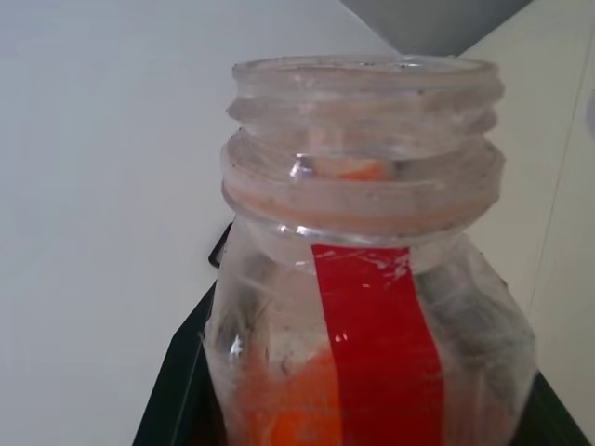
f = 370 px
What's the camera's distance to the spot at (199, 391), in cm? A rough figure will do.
6 cm

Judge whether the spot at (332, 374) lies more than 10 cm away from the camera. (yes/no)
no

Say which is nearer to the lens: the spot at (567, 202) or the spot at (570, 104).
the spot at (567, 202)

